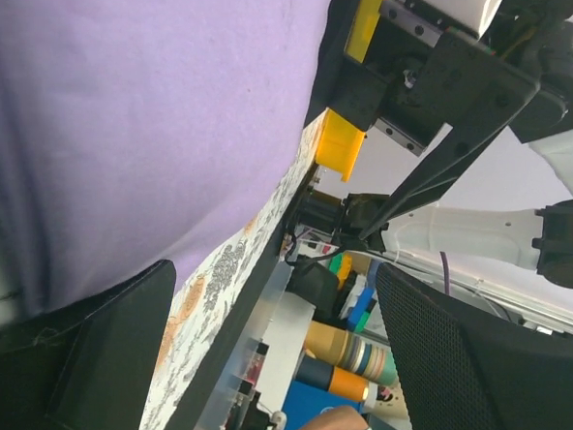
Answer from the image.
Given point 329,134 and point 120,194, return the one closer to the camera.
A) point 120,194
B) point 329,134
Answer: A
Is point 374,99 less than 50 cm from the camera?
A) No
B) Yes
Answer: B
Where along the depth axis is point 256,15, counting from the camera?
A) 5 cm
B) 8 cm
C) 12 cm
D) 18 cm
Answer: C
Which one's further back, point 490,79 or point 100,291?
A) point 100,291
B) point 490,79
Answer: B
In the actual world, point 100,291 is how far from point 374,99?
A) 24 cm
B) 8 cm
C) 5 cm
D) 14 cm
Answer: A
